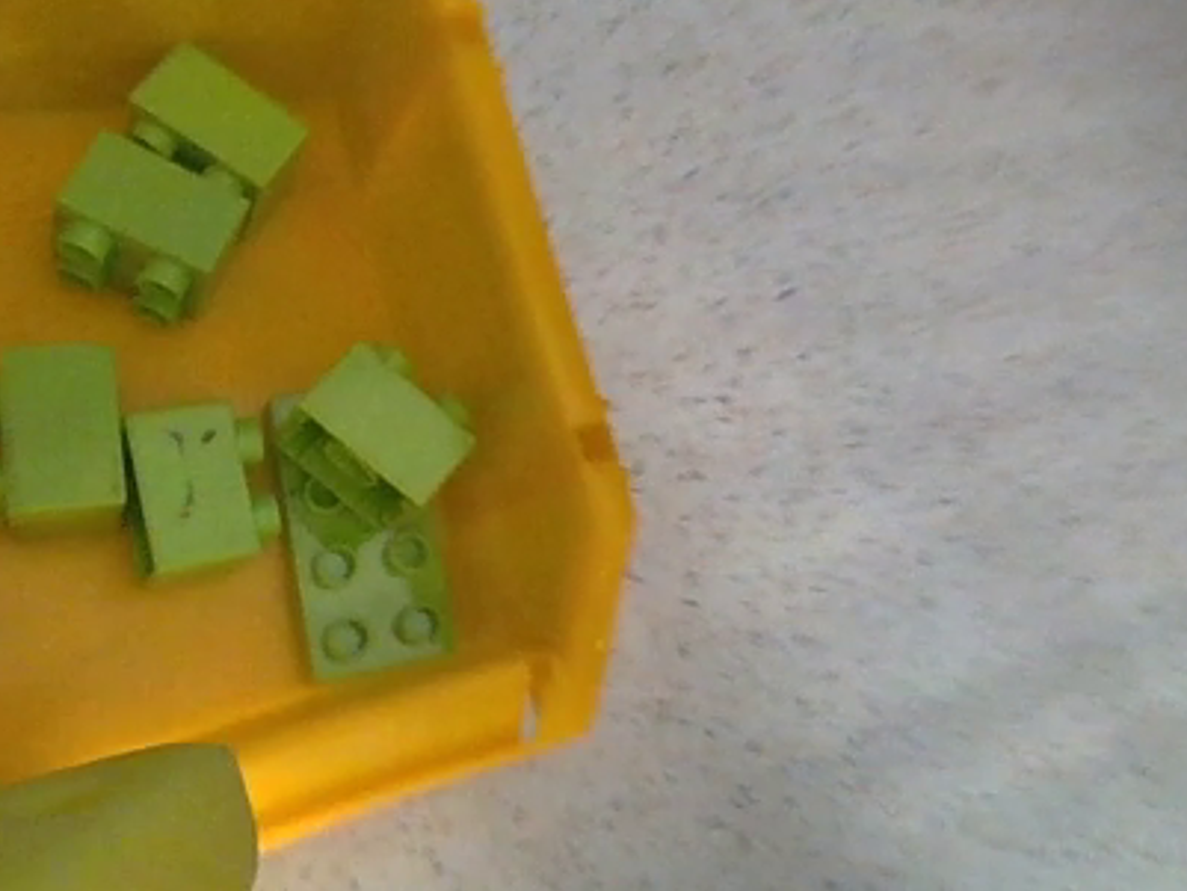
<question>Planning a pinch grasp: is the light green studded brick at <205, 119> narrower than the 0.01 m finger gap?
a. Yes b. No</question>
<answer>b</answer>
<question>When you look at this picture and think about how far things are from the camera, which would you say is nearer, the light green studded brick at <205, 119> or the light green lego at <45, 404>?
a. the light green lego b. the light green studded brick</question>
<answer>a</answer>
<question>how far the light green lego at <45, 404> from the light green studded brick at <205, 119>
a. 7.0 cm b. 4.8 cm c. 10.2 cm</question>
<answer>a</answer>
